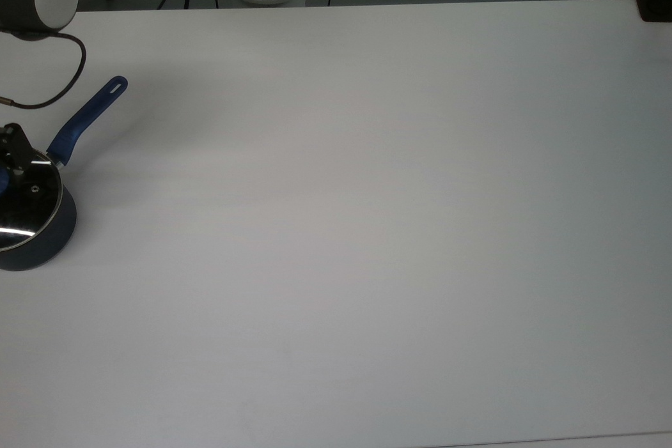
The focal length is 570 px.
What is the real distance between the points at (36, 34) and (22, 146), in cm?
17.7
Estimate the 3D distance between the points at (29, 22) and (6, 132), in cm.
17.5
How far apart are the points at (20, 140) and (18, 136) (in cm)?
0.8
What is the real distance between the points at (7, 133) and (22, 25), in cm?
16.7
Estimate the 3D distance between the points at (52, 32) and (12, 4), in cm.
5.2
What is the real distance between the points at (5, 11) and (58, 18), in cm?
4.9
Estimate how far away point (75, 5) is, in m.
0.607
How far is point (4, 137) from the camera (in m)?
0.687
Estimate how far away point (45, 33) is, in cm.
59.8
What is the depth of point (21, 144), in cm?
71.4
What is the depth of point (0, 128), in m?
0.697
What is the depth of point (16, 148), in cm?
70.5
